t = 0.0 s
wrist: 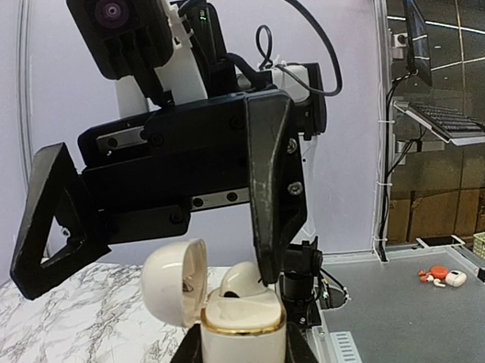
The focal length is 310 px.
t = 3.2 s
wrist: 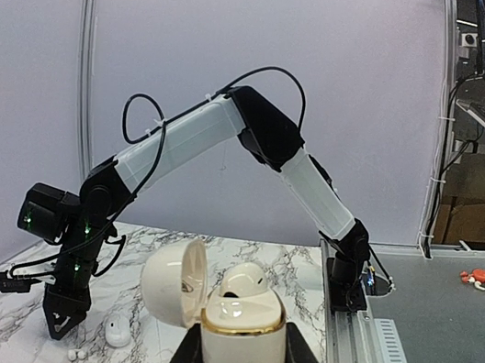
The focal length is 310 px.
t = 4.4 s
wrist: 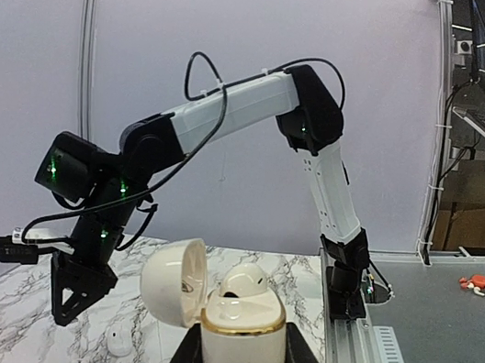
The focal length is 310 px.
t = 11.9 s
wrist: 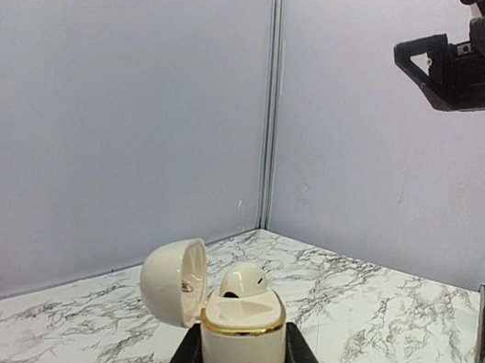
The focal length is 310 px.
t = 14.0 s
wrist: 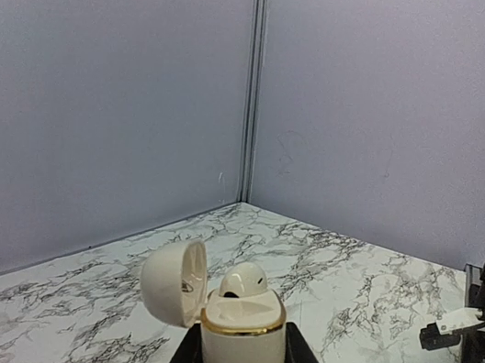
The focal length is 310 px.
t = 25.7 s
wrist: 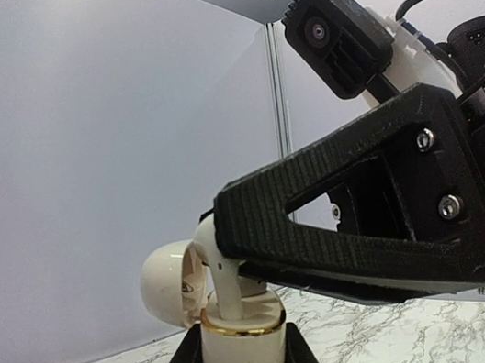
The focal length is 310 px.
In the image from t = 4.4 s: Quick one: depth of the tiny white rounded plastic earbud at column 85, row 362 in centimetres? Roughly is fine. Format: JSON {"estimate_cm": 37}
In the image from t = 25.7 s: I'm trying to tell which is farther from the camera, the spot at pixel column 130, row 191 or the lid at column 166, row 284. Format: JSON {"estimate": "spot at pixel column 130, row 191"}
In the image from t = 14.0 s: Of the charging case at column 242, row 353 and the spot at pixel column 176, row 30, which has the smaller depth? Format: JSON {"estimate": "charging case at column 242, row 353"}
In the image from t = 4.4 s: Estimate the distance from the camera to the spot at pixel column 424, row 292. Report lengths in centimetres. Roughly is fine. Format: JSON {"estimate_cm": 57}
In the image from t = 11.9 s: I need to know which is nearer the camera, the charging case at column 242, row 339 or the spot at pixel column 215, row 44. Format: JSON {"estimate": "charging case at column 242, row 339"}
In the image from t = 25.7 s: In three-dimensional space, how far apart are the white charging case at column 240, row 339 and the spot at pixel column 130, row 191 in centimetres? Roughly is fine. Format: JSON {"estimate_cm": 66}
